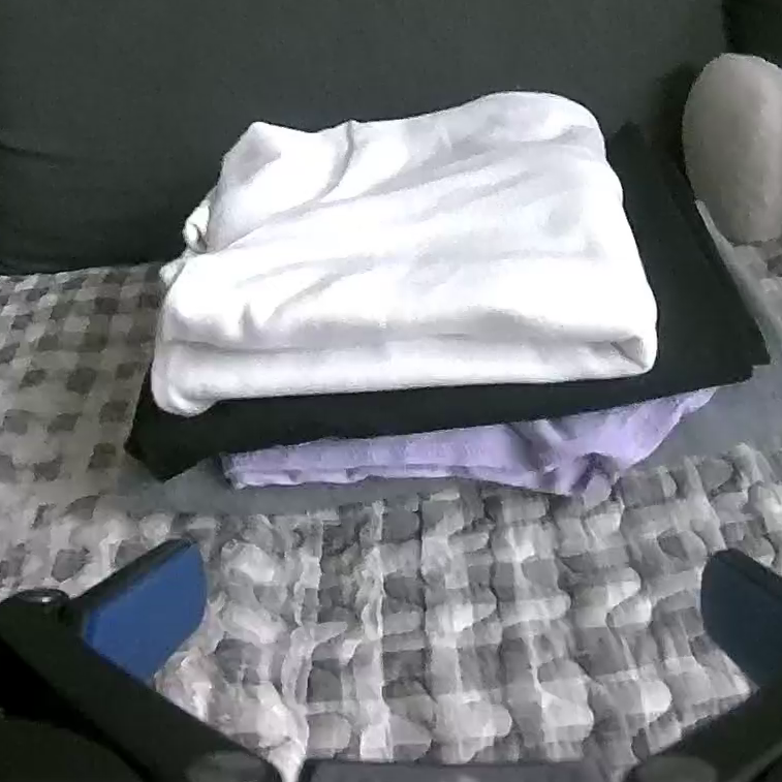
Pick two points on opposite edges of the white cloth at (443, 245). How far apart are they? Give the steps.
Real size: about 17.1 cm
Edge pixels: (163, 270), (629, 229)
Size in pixels = sqrt((629 - 163)^2 + (270 - 229)^2) = 468 px
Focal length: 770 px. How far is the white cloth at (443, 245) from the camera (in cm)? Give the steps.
Depth = focal length * real size / size in pixels = 770 * 17.1 / 468 = 28.1 cm
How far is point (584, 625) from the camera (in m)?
0.248
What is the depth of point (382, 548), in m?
0.291
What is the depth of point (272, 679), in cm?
24.1
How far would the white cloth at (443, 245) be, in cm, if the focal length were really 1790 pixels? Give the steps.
Depth = focal length * real size / size in pixels = 1790 * 17.1 / 468 = 65.4 cm
